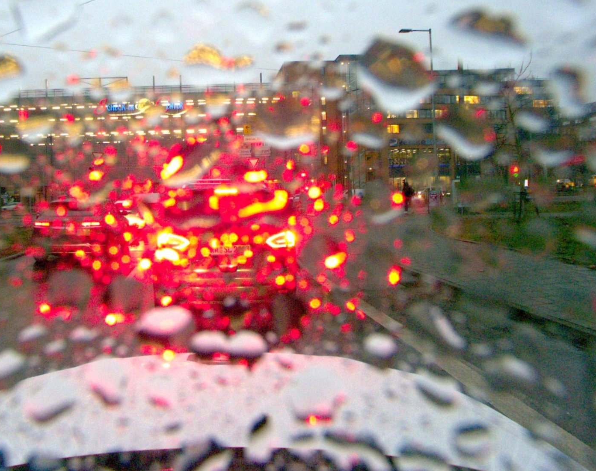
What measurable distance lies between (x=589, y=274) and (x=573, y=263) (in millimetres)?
967

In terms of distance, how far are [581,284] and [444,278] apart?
69.5 inches

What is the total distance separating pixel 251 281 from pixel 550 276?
205 inches

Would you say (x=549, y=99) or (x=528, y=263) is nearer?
(x=528, y=263)

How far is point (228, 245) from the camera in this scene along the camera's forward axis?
15.8 ft

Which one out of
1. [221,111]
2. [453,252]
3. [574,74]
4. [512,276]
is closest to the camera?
[512,276]

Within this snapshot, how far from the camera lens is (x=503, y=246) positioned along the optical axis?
10695 millimetres

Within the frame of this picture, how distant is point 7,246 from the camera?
36.7 feet

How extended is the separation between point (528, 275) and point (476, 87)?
10352 millimetres

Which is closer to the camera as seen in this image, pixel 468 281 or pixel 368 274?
pixel 468 281

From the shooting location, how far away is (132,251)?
1691 cm

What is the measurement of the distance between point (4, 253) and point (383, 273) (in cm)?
941

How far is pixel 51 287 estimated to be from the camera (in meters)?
8.79

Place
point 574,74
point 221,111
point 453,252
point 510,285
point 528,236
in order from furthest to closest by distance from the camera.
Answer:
point 221,111 → point 574,74 → point 528,236 → point 453,252 → point 510,285

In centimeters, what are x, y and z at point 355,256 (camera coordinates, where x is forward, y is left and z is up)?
(1041, -123, -44)

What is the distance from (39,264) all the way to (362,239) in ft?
29.1

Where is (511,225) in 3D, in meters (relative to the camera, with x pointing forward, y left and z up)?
(15.59, -6.82, 0.43)

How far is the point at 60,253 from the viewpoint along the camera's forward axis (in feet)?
29.6

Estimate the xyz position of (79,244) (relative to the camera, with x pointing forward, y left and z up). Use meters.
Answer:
(9.13, 5.23, -0.25)

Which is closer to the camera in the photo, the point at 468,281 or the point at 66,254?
the point at 468,281

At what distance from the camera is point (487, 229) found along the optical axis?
14616 mm

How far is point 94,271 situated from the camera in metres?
9.28

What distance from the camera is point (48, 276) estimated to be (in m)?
8.78
